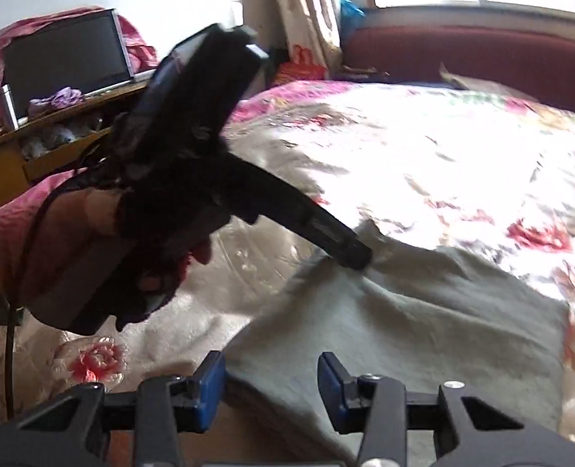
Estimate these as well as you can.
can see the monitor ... Y
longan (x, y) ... no longan in view
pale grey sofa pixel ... not in view
